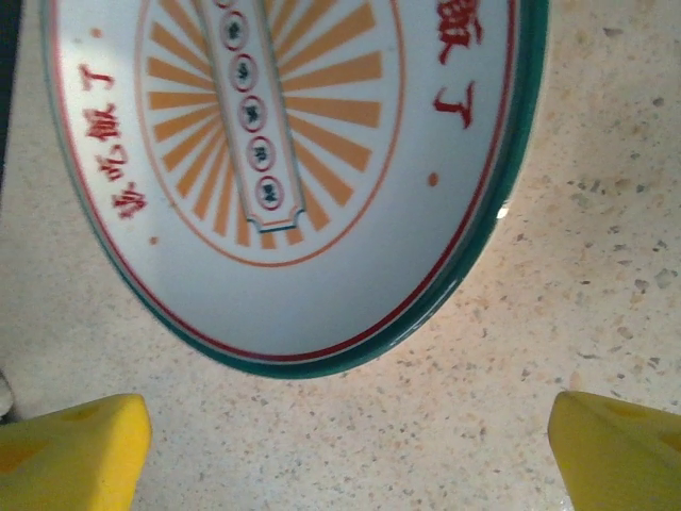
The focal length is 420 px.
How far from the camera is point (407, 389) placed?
16.6cm

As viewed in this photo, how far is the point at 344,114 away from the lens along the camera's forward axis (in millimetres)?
130

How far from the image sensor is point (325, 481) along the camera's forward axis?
20.7 cm

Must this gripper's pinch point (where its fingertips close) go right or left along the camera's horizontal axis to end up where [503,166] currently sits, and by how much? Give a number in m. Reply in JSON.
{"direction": "right", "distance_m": 0.034}

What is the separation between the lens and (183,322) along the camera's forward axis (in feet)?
0.569

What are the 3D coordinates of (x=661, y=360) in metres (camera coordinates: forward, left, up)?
(0.116, -0.090, -0.028)

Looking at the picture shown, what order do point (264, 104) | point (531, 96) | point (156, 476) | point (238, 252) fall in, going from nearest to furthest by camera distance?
1. point (531, 96)
2. point (264, 104)
3. point (238, 252)
4. point (156, 476)

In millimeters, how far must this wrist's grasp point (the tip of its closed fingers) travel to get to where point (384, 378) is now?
81

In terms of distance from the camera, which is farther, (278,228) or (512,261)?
(278,228)

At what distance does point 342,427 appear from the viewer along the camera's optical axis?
0.627 feet

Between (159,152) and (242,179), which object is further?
(159,152)

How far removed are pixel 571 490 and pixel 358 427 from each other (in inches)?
4.39

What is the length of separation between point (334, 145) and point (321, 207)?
2.1 cm

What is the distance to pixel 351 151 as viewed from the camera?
131 millimetres

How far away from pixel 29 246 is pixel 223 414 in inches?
9.23

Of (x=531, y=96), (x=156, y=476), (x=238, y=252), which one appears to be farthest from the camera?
(x=156, y=476)

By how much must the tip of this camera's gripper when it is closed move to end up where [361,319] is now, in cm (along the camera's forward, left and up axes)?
(3.1, -0.4, 1.7)

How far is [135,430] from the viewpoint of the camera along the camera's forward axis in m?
0.089

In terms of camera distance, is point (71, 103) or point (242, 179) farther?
point (71, 103)

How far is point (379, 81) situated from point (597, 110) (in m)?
0.060

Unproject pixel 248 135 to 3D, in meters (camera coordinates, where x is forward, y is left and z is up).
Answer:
(0.155, 0.035, 0.046)

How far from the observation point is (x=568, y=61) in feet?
0.366

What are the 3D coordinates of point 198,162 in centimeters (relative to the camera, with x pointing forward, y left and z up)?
(17.2, 6.0, 4.0)

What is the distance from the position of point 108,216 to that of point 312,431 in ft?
0.459

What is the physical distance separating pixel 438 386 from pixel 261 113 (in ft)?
0.397

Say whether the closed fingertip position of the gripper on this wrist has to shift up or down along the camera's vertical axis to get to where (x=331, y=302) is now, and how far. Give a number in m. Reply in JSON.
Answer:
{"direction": "up", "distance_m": 0.021}

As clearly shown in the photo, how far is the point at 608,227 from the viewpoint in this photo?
11.6cm
